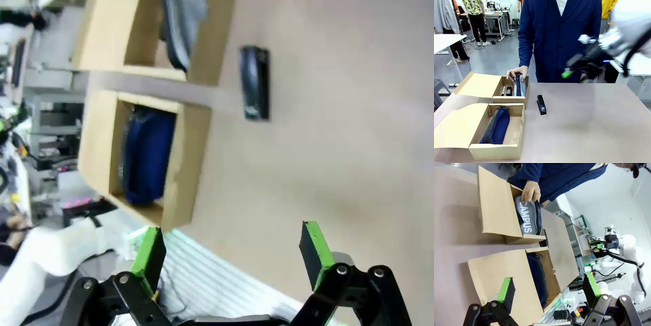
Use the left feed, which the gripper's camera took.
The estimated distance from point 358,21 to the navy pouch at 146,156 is 46 cm.
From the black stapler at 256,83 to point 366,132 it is 18 cm.
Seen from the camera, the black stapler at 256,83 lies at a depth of 35 cm.
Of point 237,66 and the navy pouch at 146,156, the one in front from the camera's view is point 237,66.
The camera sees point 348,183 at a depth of 33 cm.
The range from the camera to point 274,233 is 41 cm.
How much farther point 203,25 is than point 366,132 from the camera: 5 cm.
